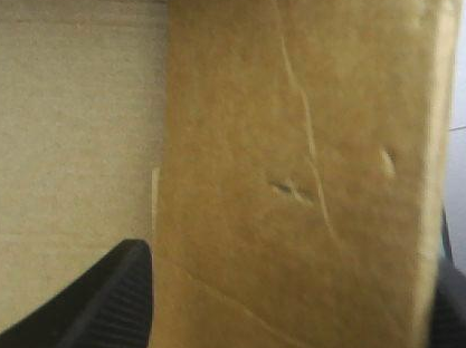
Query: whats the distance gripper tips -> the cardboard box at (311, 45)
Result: The gap is 5.2cm.
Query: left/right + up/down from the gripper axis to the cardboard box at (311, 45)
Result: You'd move 0.7cm right and 5.1cm up.
